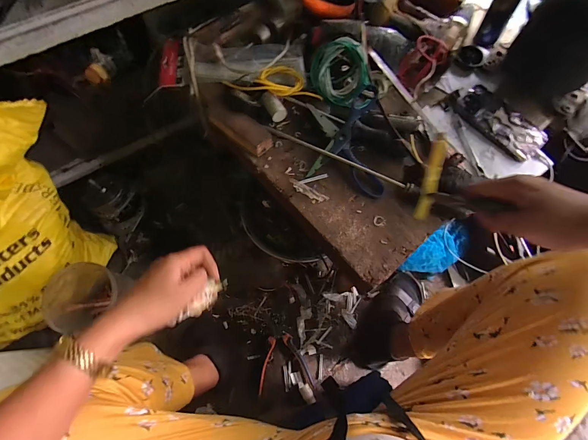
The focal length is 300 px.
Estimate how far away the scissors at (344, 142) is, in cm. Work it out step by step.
Edge pixels: (370, 86), (371, 198)
True size across the view ≈ 20.1 cm
Apparent size = √((371 − 370)² + (198 − 86)²) = 112 px
Distance = focal length × true size / apparent size = 300 × 20.1 / 112 = 53.8 cm
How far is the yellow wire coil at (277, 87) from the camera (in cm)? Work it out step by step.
Edge pixels: (223, 83), (321, 99)
True size across the view ≈ 18.4 cm
Apparent size = √((321 − 223)² + (99 − 83)²) = 99 px
Distance = focal length × true size / apparent size = 300 × 18.4 / 99 = 55.8 cm
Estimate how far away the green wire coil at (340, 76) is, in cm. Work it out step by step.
Edge pixels: (341, 36), (342, 107)
True size across the view ≈ 13.0 cm
Apparent size = √((342 − 341)² + (107 − 36)²) = 71 px
Distance = focal length × true size / apparent size = 300 × 13.0 / 71 = 54.9 cm
